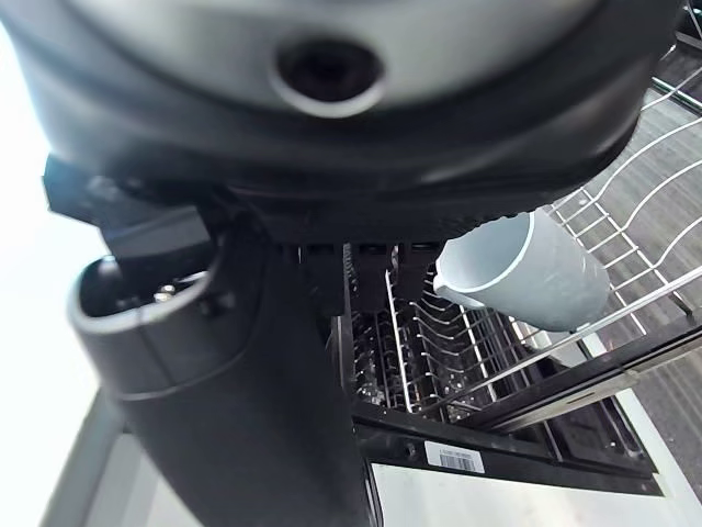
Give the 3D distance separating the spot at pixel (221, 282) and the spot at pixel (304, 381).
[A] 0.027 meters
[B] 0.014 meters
A
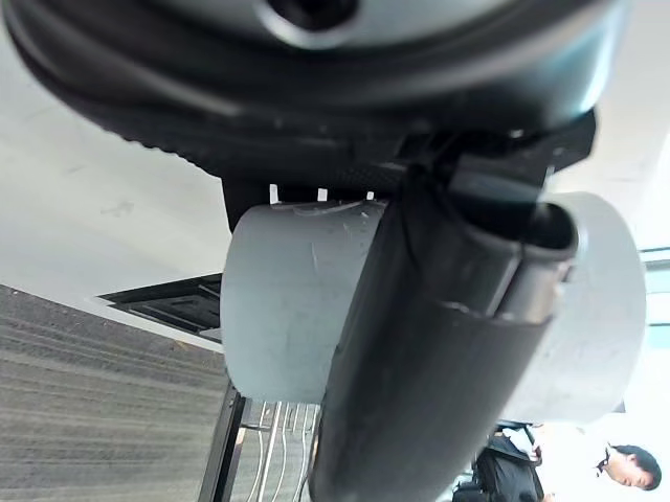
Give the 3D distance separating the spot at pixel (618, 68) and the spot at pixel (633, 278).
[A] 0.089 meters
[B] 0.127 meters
B
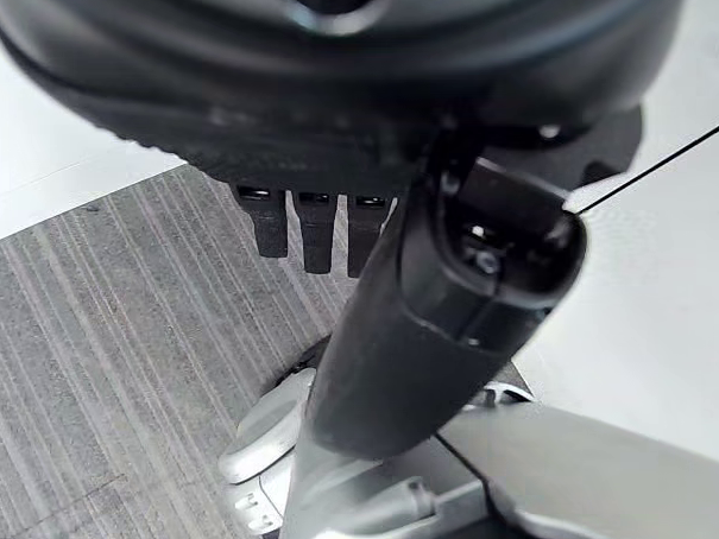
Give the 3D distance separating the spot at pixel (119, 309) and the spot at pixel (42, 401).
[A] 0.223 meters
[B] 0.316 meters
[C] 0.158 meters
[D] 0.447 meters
C
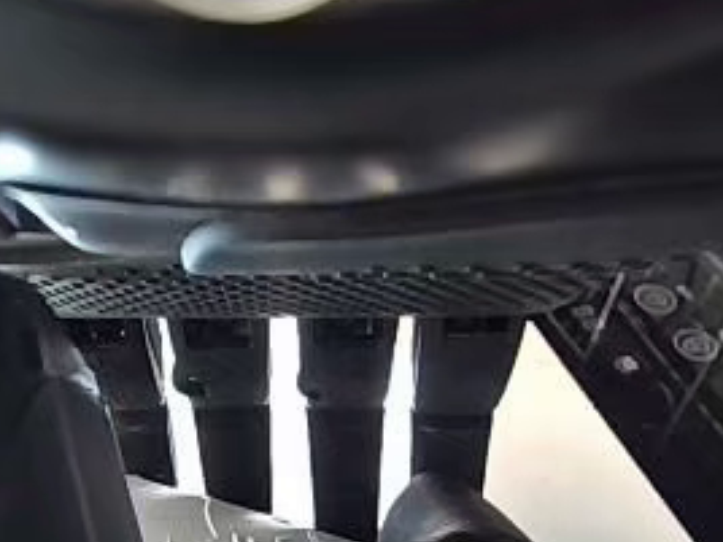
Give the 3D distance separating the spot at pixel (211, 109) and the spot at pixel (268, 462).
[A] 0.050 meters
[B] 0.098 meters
B
